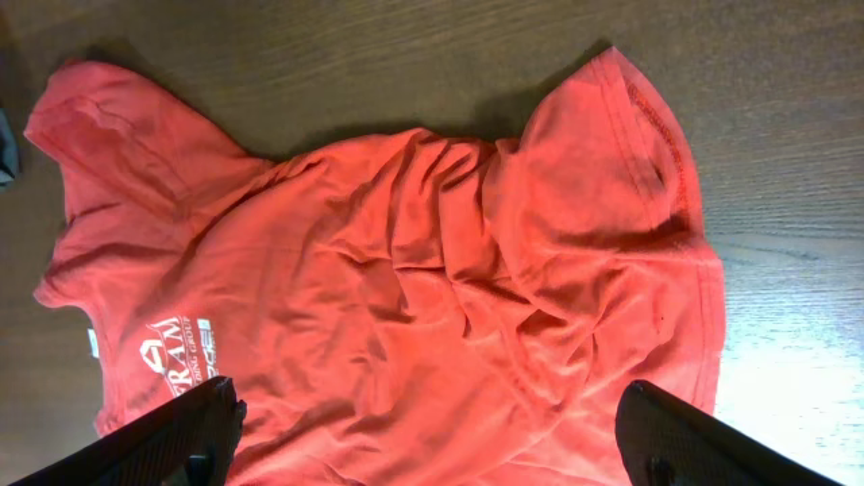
(1) How far apart are the jaw tips and the fabric near <429, 285>? Answer in millimeters.
Solution: 226 mm
